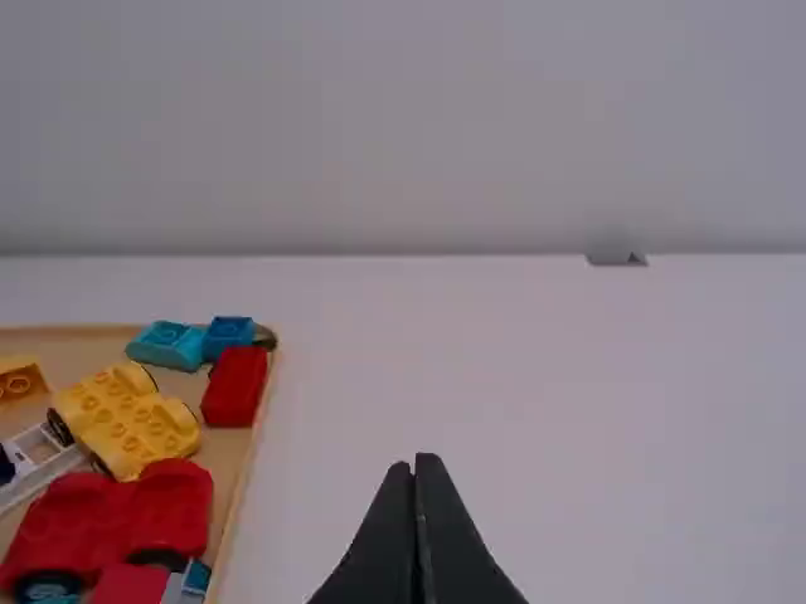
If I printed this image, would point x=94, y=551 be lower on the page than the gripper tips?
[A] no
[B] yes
[B] yes
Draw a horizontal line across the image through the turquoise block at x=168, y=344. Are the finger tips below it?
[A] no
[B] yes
[B] yes
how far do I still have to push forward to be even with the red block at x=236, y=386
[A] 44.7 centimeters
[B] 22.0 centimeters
[B] 22.0 centimeters
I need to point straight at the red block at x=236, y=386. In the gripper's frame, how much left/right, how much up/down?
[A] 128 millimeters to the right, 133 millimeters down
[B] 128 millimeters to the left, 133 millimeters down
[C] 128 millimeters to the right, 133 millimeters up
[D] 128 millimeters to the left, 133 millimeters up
[B] 128 millimeters to the left, 133 millimeters down
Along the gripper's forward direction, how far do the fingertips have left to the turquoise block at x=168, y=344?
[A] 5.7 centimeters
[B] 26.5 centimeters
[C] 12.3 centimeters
[B] 26.5 centimeters
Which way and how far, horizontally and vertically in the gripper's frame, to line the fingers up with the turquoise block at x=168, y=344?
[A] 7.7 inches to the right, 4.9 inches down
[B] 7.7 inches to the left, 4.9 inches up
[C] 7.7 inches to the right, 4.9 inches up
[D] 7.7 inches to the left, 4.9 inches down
[D] 7.7 inches to the left, 4.9 inches down
